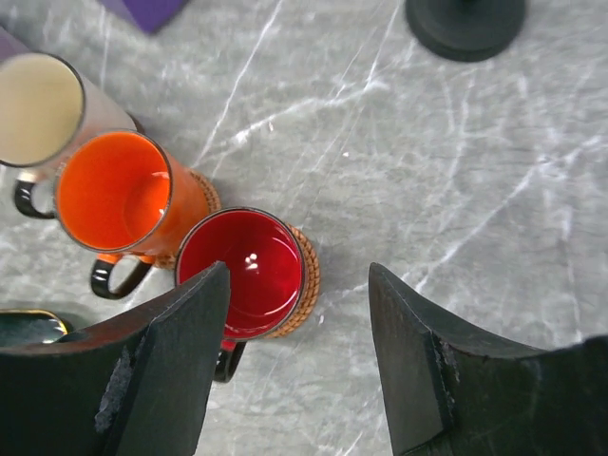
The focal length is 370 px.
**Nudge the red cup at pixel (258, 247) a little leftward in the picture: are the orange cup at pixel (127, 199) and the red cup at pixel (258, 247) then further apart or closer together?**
closer together

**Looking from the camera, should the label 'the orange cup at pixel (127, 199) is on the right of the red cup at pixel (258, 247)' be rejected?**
yes

